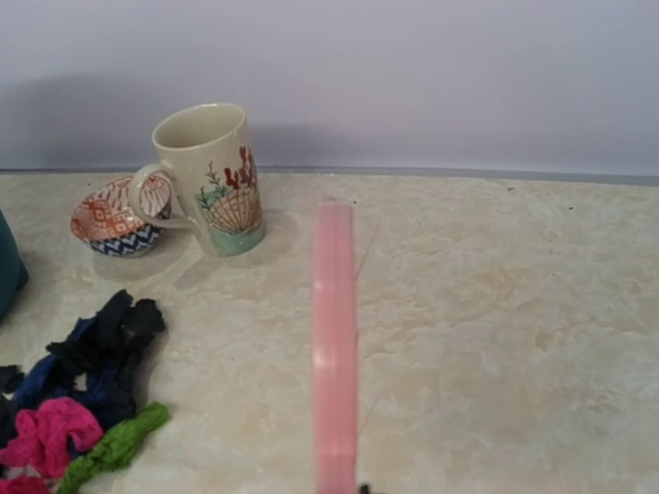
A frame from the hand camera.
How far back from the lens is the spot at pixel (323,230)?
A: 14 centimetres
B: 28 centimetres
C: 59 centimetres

A

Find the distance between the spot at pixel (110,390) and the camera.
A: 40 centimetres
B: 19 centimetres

A

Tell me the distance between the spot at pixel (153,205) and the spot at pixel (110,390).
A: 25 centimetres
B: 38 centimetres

A

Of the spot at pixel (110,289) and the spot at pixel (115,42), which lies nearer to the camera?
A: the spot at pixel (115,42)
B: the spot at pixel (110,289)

B

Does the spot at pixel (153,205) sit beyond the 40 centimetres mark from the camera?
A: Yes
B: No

A

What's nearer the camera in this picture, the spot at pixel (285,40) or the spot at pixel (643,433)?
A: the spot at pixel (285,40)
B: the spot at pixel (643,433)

B

